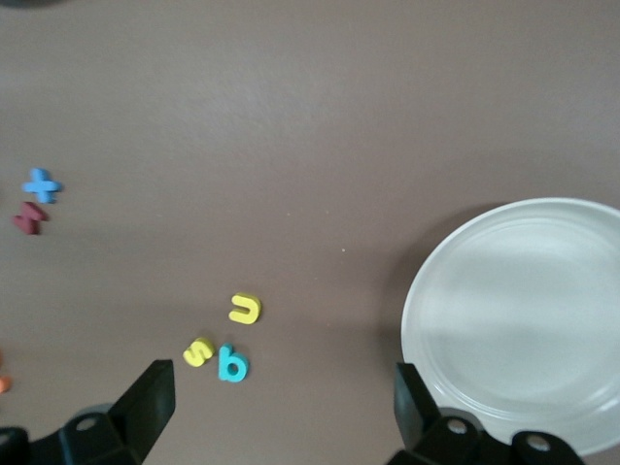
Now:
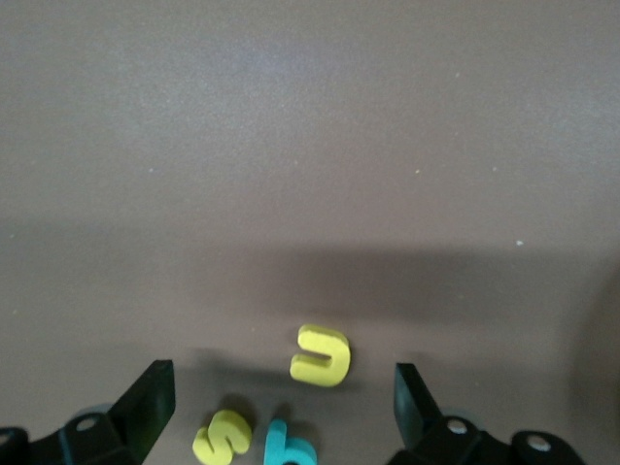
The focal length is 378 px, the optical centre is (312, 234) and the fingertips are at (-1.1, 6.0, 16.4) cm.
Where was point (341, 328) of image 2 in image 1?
[254, 293]
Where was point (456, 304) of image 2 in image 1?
[313, 282]
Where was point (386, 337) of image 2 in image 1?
[277, 298]
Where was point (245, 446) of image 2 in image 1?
[210, 354]
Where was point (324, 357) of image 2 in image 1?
[246, 309]
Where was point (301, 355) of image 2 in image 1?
[234, 308]
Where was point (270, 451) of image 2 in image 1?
[222, 357]
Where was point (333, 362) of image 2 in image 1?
[250, 311]
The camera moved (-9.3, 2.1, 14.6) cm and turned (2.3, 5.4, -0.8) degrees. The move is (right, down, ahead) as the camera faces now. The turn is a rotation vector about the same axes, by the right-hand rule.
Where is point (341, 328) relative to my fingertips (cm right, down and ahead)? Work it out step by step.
Same point in image 1: (254, 293)
Lens distortion: small
With the camera's turn undone = (254, 293) rotated by (-2.3, -5.4, 0.8) degrees = (215, 309)
Disparity in x = 215 - 341 = -126 px
Pixels from centre = 215 - 312 = -97 px
Depth = (focal length × move right - pixels from centre × move ahead) / disparity = (378 × (-9.3) - (-97) × 14.6) / (-126) = (-3515.4 - (-1416.2)) / (-126) = -2099.2 / (-126) = 16.7 cm
Right of the camera = (x - centre x) × depth / focal length = (341 - 312) × 16.7 / 378 = 1.3 cm
Down from the camera = (y - centre y) × depth / focal length = (328 - 234) × 16.7 / 378 = 4.2 cm
From the fingertips = (right, down, depth) - fingertips = (1.3, 4.2, 16.7) - (-1.1, 6.0, 16.4) = (2.4, -1.8, 0.3) cm
If I closed now, would that point be between the fingertips? maybe
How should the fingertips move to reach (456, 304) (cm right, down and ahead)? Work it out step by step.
Same point in image 1: (313, 282)
Lens distortion: small
With the camera's turn undone = (313, 282) rotated by (-2.3, -5.4, 0.8) degrees = (276, 298)
Disparity in x = 276 - 456 = -180 px
Pixels from centre = 276 - 312 = -36 px
Depth = (focal length × move right - pixels from centre × move ahead) / disparity = (378 × (-9.3) - (-36) × 14.6) / (-180) = (-3515.4 - (-525.6)) / (-180) = -2989.8 / (-180) = 16.6 cm
Right of the camera = (x - centre x) × depth / focal length = (456 - 312) × 16.6 / 378 = 6.3 cm
Down from the camera = (y - centre y) × depth / focal length = (304 - 234) × 16.6 / 378 = 3.1 cm
From the fingertips = (right, down, depth) - fingertips = (6.3, 3.1, 16.6) - (-1.1, 6.0, 16.4) = (7.4, -2.9, 0.2) cm
If I closed now, would that point be between the fingertips? no
